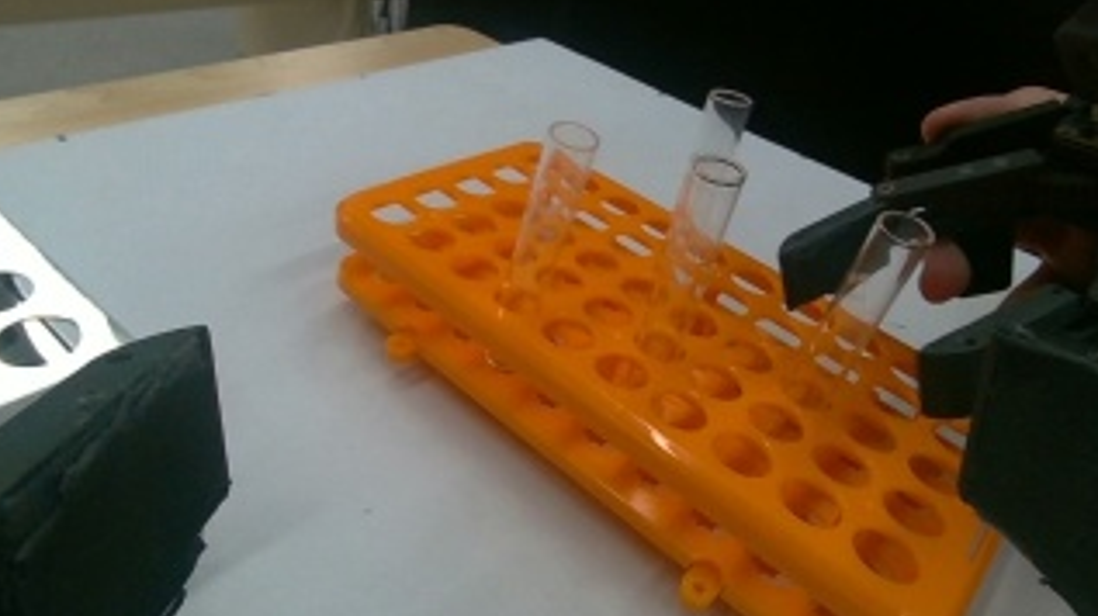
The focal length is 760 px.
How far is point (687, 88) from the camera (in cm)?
125.2
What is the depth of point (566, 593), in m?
0.230
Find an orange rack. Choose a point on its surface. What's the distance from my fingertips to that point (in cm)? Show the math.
Where the fingertips would meet: pixel (579, 352), depth ≈ 11.2 cm
Orange rack: pixel (774, 472), depth ≈ 21.5 cm
Ahead = object depth − fingertip depth = 21.5 − 11.2 = 10.3 cm
Right of the fingertips ≈ 6.5 cm
Down from the fingertips ≈ 3.6 cm
Total distance = √(ahead² + right² + down²) = √(10.3² + 6.5² + 3.6²) = 12.7 cm
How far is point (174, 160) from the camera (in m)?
0.389
